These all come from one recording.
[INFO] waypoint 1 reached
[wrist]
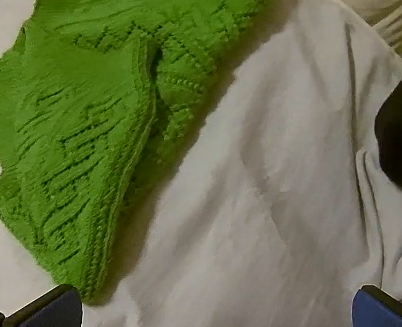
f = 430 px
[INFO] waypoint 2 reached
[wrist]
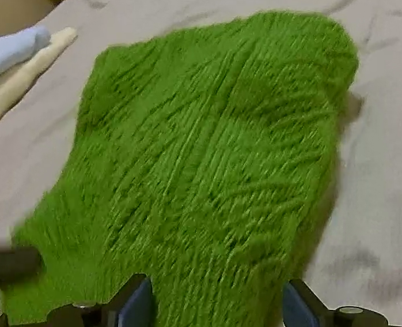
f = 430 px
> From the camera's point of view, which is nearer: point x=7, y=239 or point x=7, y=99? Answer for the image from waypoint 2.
Point x=7, y=239.
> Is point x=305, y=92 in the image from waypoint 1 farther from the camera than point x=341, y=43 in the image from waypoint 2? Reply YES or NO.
YES.
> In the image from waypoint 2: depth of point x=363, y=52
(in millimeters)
379 mm.
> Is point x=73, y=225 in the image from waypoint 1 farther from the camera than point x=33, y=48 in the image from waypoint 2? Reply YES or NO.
NO.
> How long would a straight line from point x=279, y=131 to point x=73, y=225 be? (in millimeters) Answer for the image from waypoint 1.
190 mm.
